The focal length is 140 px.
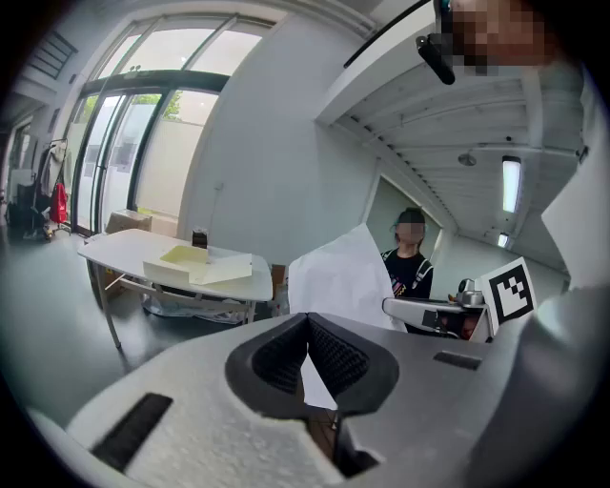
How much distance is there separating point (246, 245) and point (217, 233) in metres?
0.350

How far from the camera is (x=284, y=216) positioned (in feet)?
5.394

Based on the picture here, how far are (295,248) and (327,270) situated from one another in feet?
5.158

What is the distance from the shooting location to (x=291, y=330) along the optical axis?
0.085m

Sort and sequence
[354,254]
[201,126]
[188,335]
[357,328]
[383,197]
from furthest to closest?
[383,197] > [201,126] > [188,335] > [354,254] > [357,328]

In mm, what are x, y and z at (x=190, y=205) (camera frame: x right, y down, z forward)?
(-1234, -413, 1276)

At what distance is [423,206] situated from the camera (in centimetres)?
262.0

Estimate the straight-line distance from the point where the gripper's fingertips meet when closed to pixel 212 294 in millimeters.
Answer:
654

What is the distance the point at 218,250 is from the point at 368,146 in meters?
2.173

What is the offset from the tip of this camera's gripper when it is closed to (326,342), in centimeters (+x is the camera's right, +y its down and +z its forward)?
(0.5, 0.9, -3.0)

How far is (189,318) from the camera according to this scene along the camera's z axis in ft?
3.611

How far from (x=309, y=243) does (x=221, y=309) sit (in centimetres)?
122.7

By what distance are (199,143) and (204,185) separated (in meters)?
0.465

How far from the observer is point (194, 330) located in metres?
1.025

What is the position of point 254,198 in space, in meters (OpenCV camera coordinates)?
(-0.560, -0.494, 1.485)

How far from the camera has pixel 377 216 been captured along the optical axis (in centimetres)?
226.2

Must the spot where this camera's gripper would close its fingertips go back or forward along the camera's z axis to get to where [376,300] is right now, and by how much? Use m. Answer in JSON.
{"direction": "forward", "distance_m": 0.085}

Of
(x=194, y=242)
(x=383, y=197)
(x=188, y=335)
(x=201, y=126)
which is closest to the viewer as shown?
(x=194, y=242)

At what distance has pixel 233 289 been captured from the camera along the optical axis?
0.626 m

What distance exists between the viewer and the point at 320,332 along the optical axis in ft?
0.284

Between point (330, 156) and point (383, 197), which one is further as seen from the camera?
point (383, 197)

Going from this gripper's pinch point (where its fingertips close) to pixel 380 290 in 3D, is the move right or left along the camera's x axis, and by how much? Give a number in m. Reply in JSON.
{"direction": "right", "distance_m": 0.107}

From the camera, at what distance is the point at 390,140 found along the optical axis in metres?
1.627

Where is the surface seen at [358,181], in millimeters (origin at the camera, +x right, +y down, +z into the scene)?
(744, -867, 1840)

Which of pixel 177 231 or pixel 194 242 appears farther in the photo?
pixel 177 231

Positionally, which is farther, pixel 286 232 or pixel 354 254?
pixel 286 232

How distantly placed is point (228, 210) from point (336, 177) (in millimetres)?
1361
